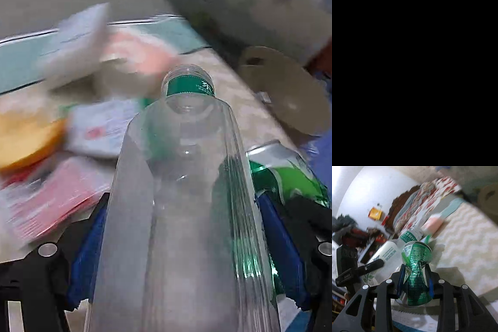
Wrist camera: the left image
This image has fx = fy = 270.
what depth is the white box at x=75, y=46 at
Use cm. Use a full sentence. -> The estimated depth of the white box at x=75, y=46 from the camera is 20.5 cm.
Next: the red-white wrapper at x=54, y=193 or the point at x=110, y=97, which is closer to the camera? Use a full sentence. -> Out of the red-white wrapper at x=54, y=193 and the point at x=110, y=97, closest to the camera is the red-white wrapper at x=54, y=193.
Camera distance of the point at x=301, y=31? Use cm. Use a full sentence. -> Relative to the camera, the point at x=301, y=31 sits at a depth of 43.8 cm.
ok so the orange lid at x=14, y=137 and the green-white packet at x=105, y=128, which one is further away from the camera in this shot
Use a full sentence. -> In terms of distance to the camera, between the orange lid at x=14, y=137 and the green-white packet at x=105, y=128 the larger belongs to the green-white packet.
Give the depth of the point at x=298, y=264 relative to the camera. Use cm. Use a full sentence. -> The distance between the lens and the point at x=298, y=264 is 6.8 cm.
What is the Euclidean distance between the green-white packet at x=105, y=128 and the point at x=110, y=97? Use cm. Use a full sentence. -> The distance from the green-white packet at x=105, y=128 to the point at x=110, y=97 is 4.4 cm.
